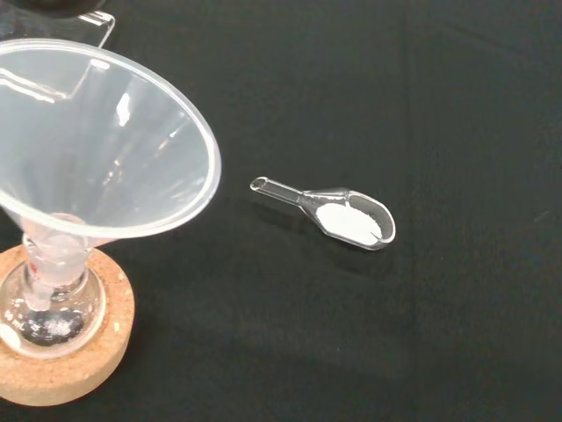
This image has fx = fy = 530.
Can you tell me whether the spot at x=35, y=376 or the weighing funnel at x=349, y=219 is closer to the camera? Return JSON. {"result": "spot at x=35, y=376"}
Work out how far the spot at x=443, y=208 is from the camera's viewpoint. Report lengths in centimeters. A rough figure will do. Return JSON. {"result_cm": 43}
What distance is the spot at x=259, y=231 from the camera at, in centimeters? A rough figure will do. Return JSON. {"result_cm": 36}
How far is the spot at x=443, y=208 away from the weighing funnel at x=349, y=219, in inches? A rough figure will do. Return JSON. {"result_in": 4}
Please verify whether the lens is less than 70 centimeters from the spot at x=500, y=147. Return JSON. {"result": true}
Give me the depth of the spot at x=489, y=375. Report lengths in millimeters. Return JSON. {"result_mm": 360}
